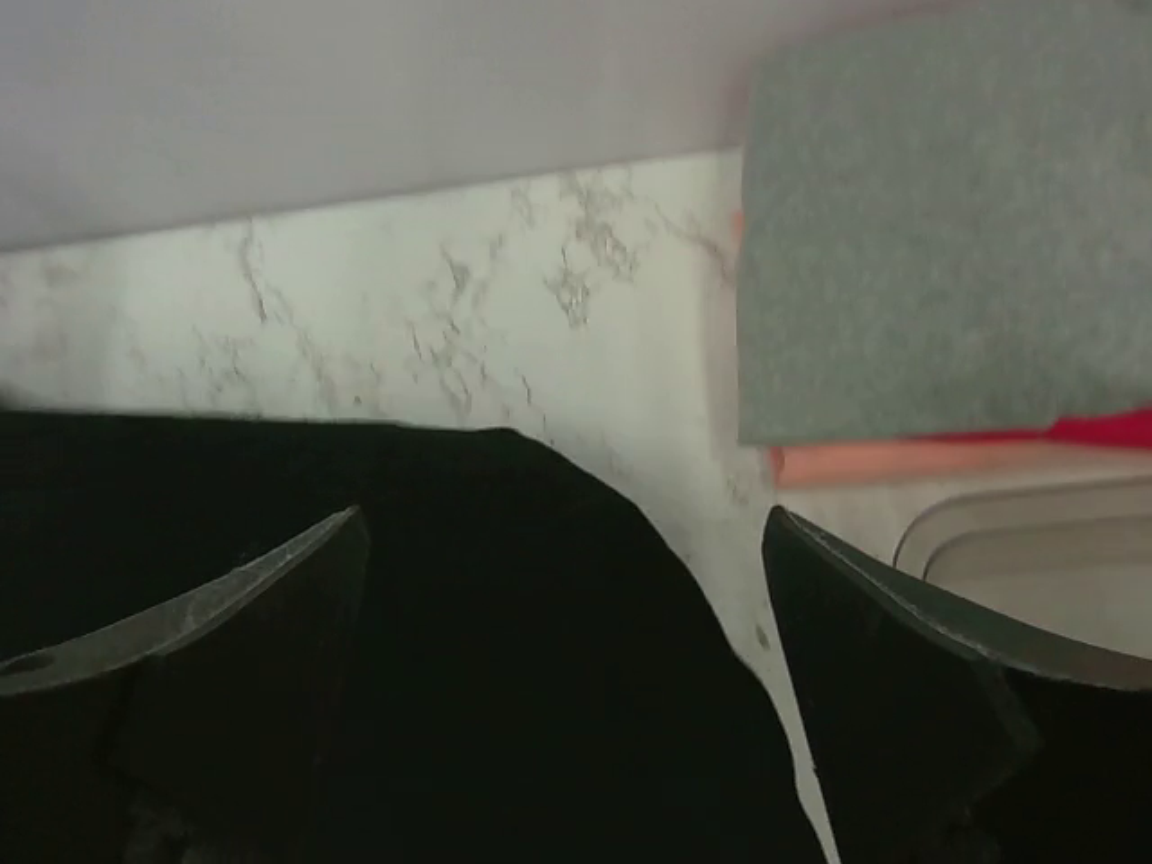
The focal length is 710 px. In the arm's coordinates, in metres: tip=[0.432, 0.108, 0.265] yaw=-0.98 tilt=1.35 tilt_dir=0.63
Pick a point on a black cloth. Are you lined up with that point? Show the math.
Black cloth: at (549, 702)
Going straight down, the gripper lands at: (639, 683)
Error right in the picture ≈ -0.044 m
Error up in the picture ≈ -0.009 m
Picture right, in the arm's axes = (cos(yaw), sin(yaw)) = (cos(-0.98), sin(-0.98)) = (0.557, -0.830)
Picture up, in the arm's axes = (-sin(yaw), cos(yaw)) = (0.830, 0.557)
Move = error right · picture right + error up · picture up = -0.044 · (0.557, -0.830) + (-0.009) · (0.830, 0.557) = (-0.032, 0.032) m
New position = tip + move = (0.432, 0.108) + (-0.032, 0.032) = (0.400, 0.140) m
Length of the move = √((-0.032)² + 0.032²) = 0.045 m
Lined up (within 0.02 m)? 0.045 ≥ 0.02, so no
